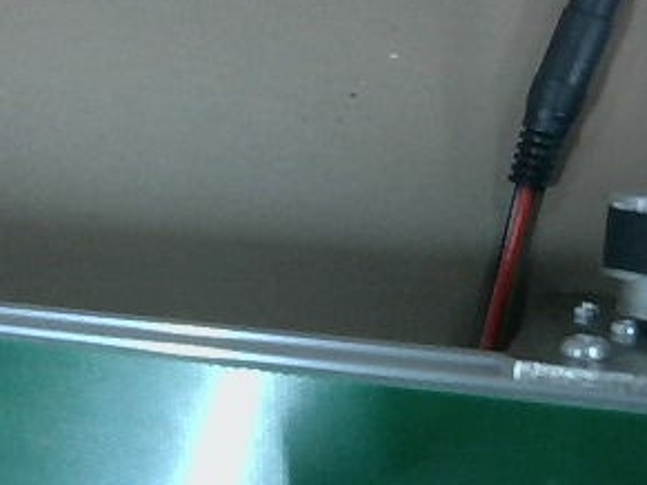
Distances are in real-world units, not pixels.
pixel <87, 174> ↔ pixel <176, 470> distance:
98 millimeters
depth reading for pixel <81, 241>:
252 millimeters
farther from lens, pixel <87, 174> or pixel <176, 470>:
pixel <87, 174>
